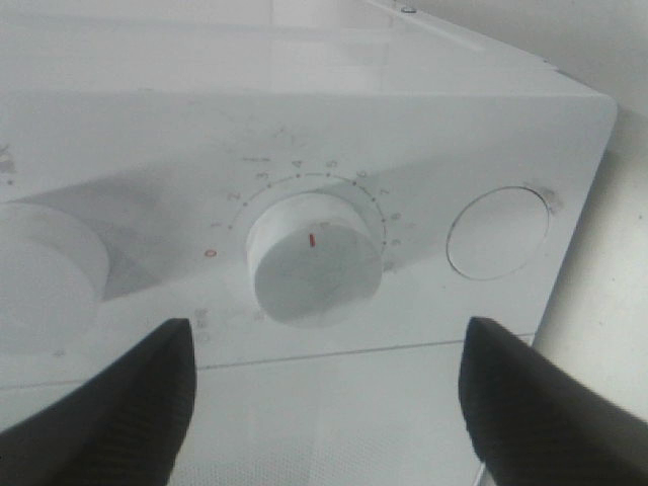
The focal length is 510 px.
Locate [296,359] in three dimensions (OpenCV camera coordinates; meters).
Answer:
(-0.010, 0.048, 0.176)

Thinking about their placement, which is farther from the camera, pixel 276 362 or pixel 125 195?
pixel 276 362

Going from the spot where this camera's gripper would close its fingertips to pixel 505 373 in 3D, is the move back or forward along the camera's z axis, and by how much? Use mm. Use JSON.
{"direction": "back", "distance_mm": 24}

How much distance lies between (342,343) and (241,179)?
73 millimetres

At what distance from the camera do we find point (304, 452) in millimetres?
205

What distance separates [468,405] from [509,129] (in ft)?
0.26

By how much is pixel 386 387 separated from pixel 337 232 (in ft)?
0.29

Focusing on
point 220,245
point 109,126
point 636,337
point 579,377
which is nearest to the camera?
point 109,126

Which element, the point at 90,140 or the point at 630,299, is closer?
the point at 90,140

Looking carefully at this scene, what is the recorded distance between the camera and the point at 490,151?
0.486 feet

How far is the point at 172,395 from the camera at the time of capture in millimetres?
107

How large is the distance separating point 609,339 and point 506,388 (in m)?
0.10

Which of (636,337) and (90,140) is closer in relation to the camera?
(90,140)

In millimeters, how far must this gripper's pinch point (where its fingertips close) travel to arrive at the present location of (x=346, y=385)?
74

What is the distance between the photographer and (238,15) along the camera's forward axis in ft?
0.71

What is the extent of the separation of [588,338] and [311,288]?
0.12 meters

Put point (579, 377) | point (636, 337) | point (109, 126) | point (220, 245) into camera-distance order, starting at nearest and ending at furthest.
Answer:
1. point (109, 126)
2. point (220, 245)
3. point (636, 337)
4. point (579, 377)

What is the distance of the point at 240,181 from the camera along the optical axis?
136 millimetres

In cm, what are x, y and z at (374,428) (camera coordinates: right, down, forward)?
(2.0, 8.3, 20.6)

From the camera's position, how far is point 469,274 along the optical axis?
0.17m

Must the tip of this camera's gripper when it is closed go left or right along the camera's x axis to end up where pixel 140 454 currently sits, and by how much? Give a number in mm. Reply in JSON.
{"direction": "left", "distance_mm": 33}

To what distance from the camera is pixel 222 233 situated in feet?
0.47

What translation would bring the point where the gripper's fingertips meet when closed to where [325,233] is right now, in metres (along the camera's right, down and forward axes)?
(0.000, -0.029, 0.010)

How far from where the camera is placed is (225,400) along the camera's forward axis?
0.589 feet

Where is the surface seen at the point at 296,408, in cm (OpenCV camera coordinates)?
(-1.0, 6.9, 19.0)

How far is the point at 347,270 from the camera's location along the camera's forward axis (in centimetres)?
13.8

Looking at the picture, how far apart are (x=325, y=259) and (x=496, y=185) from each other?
0.06 metres
